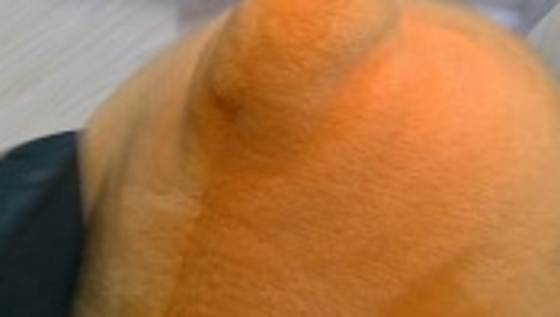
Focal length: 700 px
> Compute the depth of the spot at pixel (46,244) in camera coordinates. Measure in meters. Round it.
about 0.08 m
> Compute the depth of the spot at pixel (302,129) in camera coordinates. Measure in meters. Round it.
about 0.08 m
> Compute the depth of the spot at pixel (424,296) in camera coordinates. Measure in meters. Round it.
about 0.08 m
